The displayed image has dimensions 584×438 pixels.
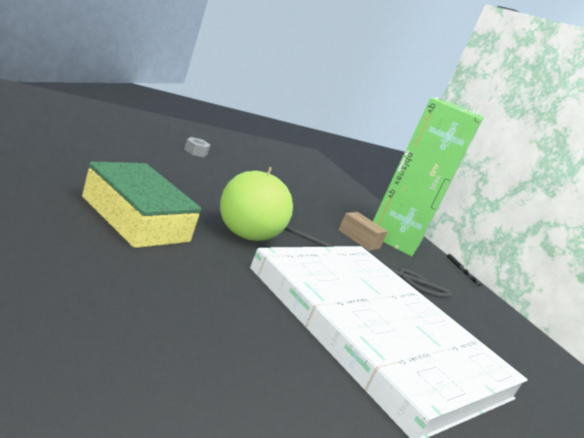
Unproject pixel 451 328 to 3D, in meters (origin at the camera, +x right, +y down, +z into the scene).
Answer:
(0.157, 0.108, 0.517)

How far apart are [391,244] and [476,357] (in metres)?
0.273

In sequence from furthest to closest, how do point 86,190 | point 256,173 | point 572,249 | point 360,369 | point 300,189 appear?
point 572,249 → point 300,189 → point 256,173 → point 86,190 → point 360,369

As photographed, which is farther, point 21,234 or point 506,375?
point 506,375

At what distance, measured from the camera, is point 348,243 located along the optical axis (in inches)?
27.21

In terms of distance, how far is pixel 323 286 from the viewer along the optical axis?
50.0 centimetres

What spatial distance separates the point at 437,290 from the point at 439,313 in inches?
4.70

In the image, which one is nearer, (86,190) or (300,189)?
(86,190)

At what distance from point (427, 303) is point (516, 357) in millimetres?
117

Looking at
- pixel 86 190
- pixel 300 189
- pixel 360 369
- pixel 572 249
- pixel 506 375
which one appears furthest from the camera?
pixel 572 249

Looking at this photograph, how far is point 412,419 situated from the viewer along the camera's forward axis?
15.12 inches

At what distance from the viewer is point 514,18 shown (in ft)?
3.515

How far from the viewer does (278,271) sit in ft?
1.641

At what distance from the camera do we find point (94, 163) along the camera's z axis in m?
0.525

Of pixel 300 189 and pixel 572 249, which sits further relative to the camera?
pixel 572 249

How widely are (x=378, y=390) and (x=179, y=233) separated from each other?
23.9cm

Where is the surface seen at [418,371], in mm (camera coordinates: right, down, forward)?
(102, 124, 425)

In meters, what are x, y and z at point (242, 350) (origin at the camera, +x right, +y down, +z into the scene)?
(-0.038, 0.102, 0.407)

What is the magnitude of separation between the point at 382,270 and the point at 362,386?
7.47 inches

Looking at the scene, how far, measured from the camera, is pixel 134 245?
0.485 metres

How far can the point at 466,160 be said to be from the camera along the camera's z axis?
3.713 ft

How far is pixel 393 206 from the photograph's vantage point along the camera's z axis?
726mm

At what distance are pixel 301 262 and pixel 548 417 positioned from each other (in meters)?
0.268
